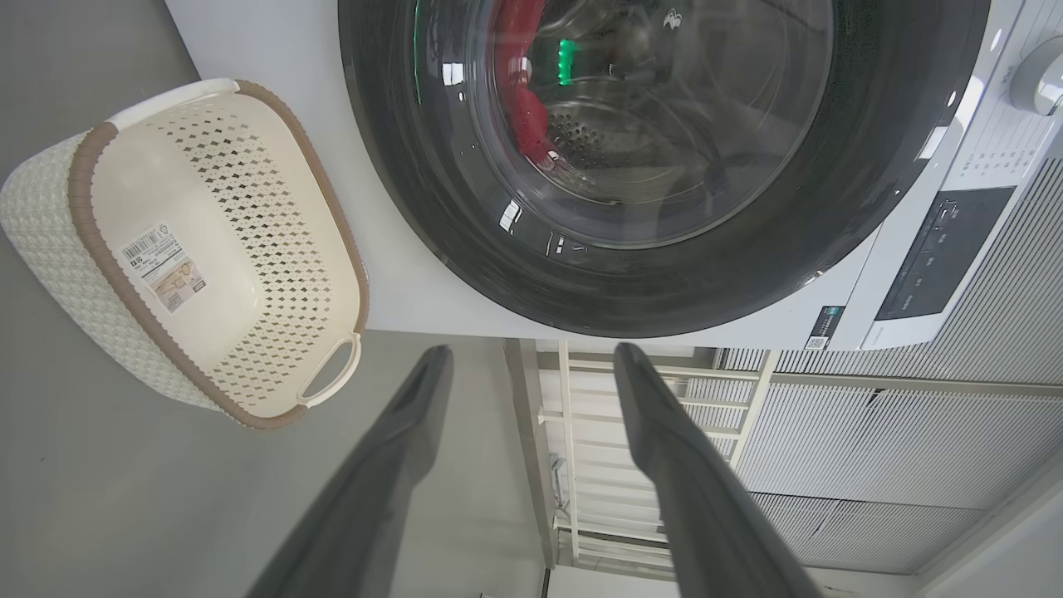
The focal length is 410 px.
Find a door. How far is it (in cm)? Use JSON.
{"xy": [415, 208], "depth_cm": 41.2}
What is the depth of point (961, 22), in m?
0.249
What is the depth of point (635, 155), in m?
0.449
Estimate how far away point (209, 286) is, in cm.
46.2
